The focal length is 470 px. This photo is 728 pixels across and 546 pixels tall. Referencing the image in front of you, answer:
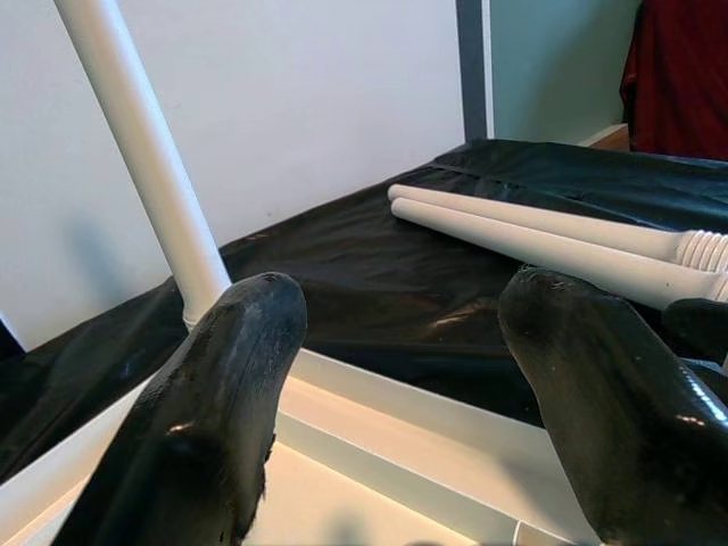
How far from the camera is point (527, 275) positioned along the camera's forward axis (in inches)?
3.72

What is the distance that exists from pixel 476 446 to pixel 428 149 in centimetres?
70.6

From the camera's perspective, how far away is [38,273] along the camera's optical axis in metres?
0.459

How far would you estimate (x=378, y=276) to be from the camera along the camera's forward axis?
1.640ft

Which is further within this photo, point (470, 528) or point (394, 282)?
point (394, 282)

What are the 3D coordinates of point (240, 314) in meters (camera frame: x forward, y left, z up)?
(0.074, 0.021, -0.007)

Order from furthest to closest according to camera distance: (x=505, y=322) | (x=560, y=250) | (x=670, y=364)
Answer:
(x=560, y=250) > (x=505, y=322) > (x=670, y=364)

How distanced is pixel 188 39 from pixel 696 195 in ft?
2.017

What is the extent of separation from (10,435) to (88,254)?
0.189 m

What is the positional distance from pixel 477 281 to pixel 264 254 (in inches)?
12.08

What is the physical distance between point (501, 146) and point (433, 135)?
5.05 inches

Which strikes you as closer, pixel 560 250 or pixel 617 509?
pixel 617 509

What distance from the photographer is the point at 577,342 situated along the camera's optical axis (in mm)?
72

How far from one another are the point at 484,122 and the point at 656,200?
50.8cm

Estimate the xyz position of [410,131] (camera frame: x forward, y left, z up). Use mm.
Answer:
(828, -74, 257)

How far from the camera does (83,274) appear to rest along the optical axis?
1.589 feet

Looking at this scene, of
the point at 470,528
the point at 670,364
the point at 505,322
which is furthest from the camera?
the point at 470,528

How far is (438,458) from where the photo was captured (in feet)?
0.809

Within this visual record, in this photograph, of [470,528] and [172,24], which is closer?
[470,528]

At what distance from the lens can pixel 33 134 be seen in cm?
43.8

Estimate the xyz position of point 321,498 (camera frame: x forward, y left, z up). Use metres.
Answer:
(0.243, 0.025, -0.120)

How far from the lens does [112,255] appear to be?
49.8 centimetres

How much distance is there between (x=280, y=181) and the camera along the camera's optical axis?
650 mm
